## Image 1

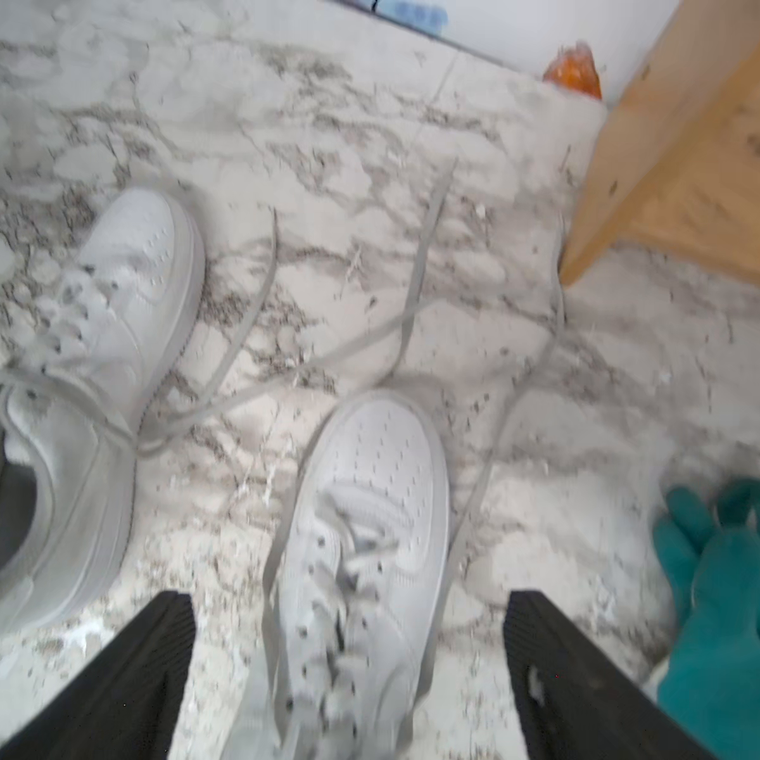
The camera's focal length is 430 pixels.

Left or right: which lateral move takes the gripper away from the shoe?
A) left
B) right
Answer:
B
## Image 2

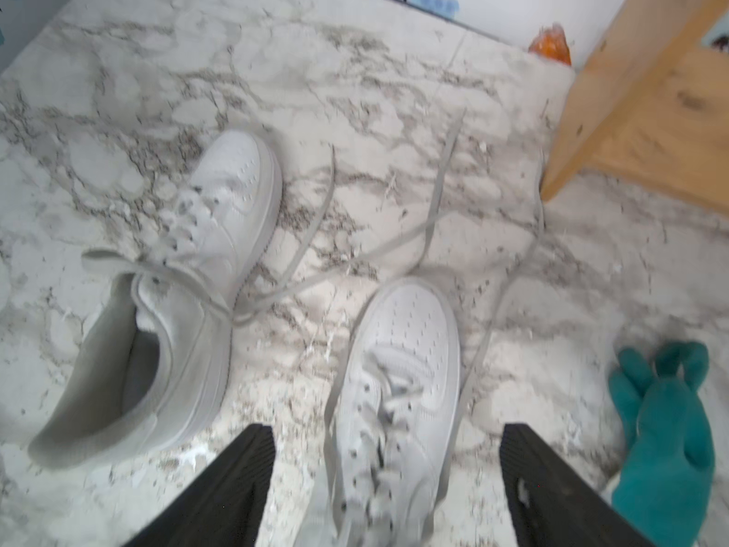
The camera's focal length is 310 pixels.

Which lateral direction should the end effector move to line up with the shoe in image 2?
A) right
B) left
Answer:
B
